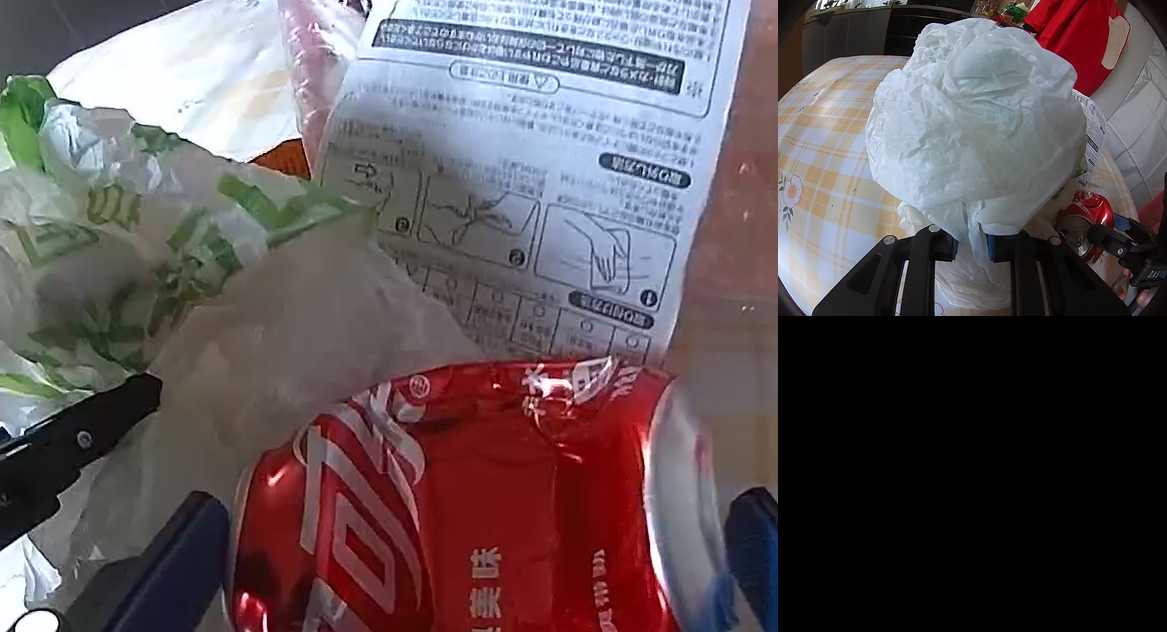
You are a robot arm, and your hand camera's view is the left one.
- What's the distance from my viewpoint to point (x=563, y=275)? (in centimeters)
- The depth is 14.6cm.
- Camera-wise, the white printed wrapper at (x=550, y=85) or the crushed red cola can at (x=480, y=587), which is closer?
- The crushed red cola can is closer.
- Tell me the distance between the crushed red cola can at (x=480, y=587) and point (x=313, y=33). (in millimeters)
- It's about 181mm.
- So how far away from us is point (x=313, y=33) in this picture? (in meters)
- Its depth is about 0.198m.
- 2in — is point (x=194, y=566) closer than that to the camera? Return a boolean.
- False
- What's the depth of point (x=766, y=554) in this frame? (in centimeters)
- Point (x=766, y=554) sits about 8.2cm away.
